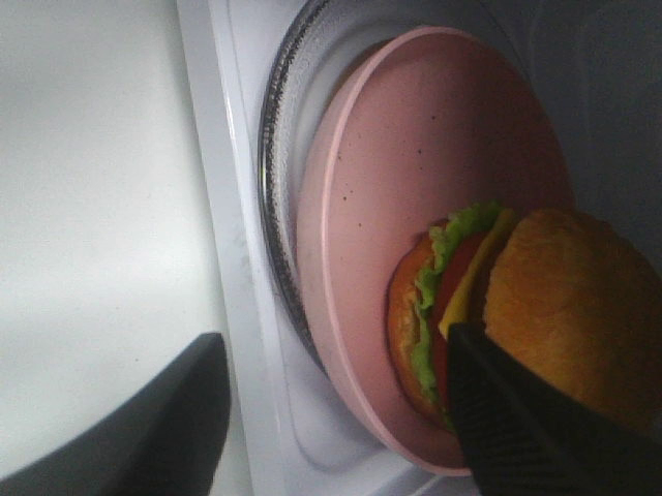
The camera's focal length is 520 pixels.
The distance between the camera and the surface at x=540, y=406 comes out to 8 cm.
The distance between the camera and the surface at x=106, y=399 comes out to 21 cm.
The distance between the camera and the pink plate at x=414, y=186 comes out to 27 cm.
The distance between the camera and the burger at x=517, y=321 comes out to 20 cm.
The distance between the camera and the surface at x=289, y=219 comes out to 22 cm.
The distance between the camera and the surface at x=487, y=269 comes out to 23 cm.
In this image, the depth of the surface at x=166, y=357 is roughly 22 cm.
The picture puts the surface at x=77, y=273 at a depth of 20 cm.
